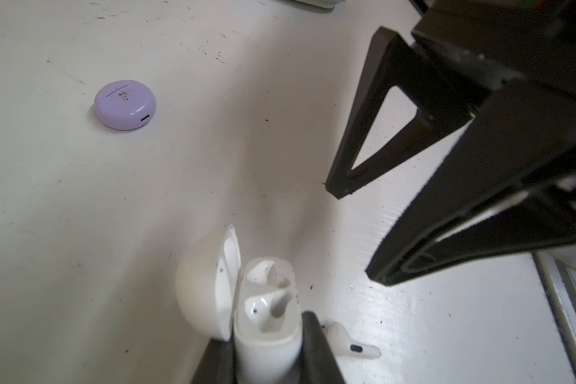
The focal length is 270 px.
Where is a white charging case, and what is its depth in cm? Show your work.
Pixel: (257, 316)
Edge pixels: (199, 241), (297, 367)
Apparent size = √((297 - 199)² + (367 - 241)²) = 160 px
Actual size ≈ 4.8 cm
Distance = focal length · actual size / apparent size = 270 · 4.8 / 160 = 8.1 cm
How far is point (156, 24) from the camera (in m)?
0.345
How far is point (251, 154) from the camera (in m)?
0.240
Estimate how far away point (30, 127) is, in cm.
22.7
